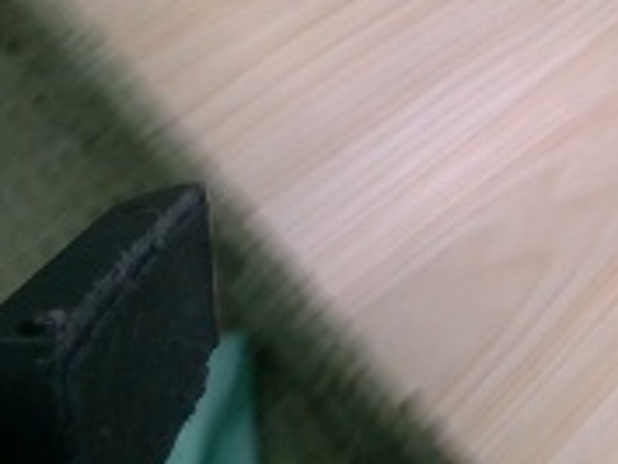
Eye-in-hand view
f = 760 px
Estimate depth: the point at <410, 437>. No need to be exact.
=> 13 cm
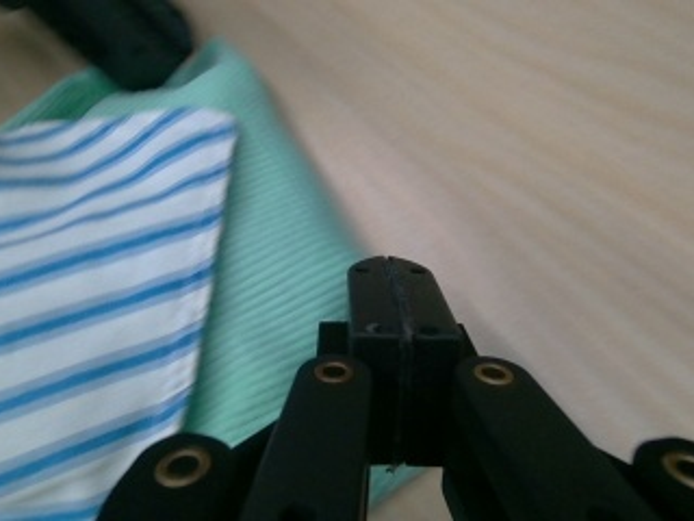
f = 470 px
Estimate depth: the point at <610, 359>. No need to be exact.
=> 13 cm
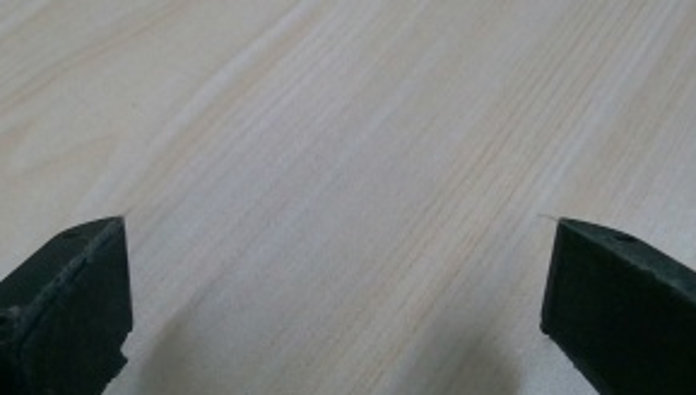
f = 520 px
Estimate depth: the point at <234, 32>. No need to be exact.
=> 15 cm
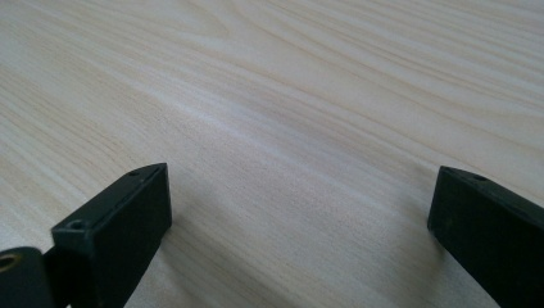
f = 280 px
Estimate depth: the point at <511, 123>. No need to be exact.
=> 12 cm
